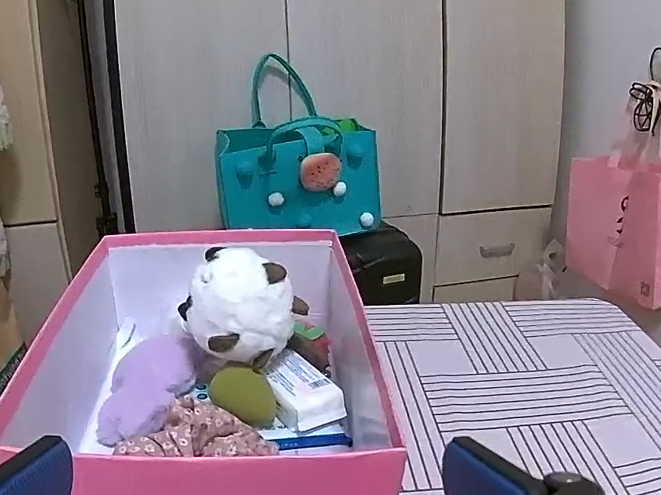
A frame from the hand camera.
[request] From the camera's point of view, is the green soft ball or the black suitcase farther away?
[reply] The black suitcase.
[request] When you look at this picture and think about how far things are from the camera, which would you say is nearer, the pink bag or the white panda plush?
[reply] The white panda plush.
[request] the white panda plush, width
[reply] About 7.9 cm.
